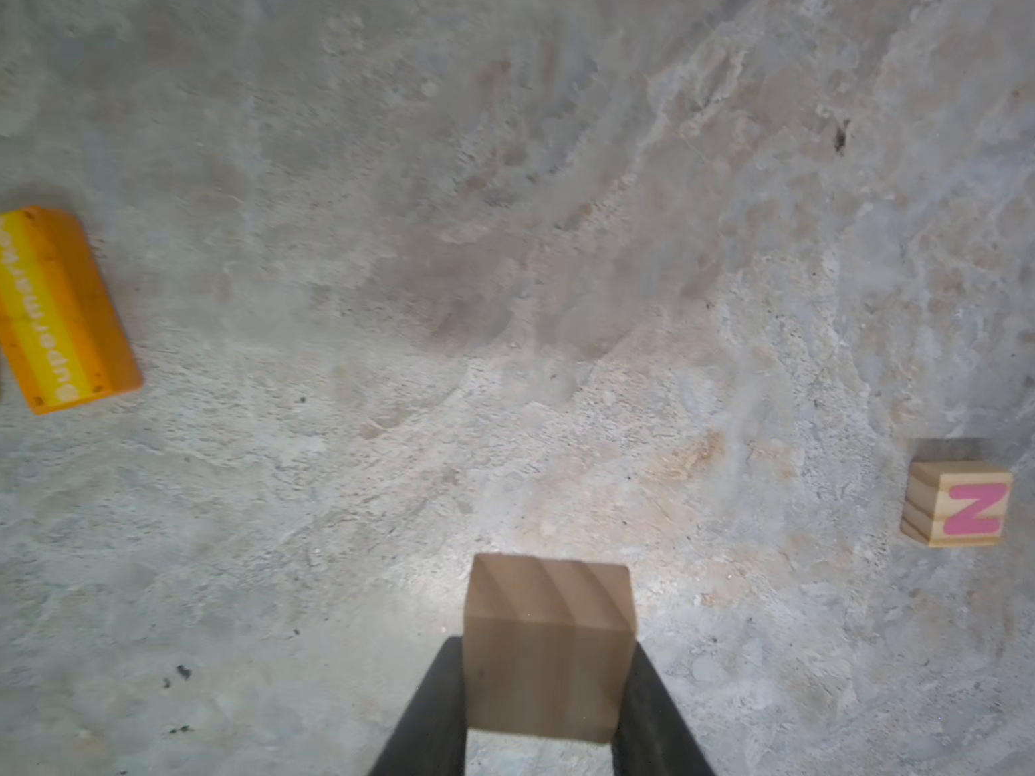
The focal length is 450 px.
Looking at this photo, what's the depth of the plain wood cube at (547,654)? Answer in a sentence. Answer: The distance between the lens and the plain wood cube at (547,654) is 8 cm.
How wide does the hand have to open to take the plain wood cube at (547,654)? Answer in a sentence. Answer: From the image, the width of the plain wood cube at (547,654) is estimated at 3 cm.
